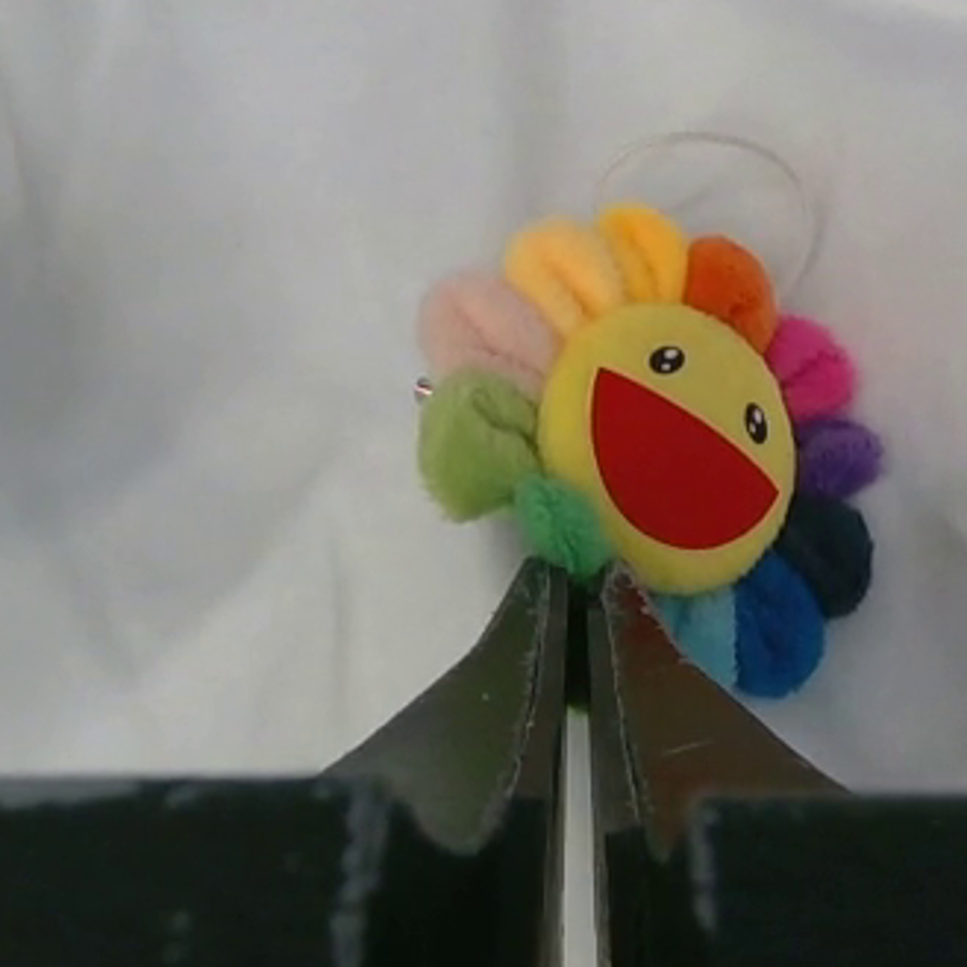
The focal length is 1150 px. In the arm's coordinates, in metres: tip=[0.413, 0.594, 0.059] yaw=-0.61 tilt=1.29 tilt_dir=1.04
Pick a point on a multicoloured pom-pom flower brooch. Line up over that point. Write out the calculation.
Multicoloured pom-pom flower brooch: at (624, 398)
Spot straight below the gripper: (580, 581)
Error right in the image ≈ 0.008 m
Error up in the image ≈ 0.022 m
Image right, in the arm's axes = (cos(yaw), sin(yaw)) = (cos(-0.61), sin(-0.61)) = (0.820, -0.573)
Image up, in the arm's axes = (-sin(yaw), cos(yaw)) = (0.573, 0.820)
Move = error right × image right + error up × image up = 0.008 × (0.820, -0.573) + 0.022 × (0.573, 0.820) = (0.019, 0.013) m
New position = tip + move = (0.413, 0.594) + (0.019, 0.013) = (0.432, 0.607) m
Length of the move = √(0.019² + 0.013²) = 0.023 m
Lined up before moving (within 0.02 m)? 0.023 ≥ 0.02, so no
